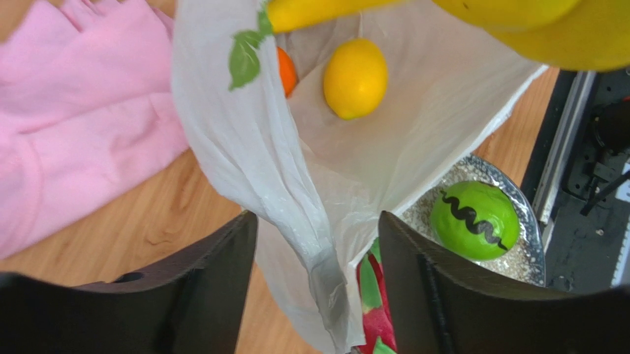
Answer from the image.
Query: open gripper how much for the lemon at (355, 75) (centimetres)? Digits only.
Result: 6.6
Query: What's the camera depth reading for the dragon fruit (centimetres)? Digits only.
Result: 26.3
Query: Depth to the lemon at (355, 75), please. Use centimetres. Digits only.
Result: 31.6
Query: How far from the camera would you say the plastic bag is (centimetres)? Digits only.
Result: 12.7
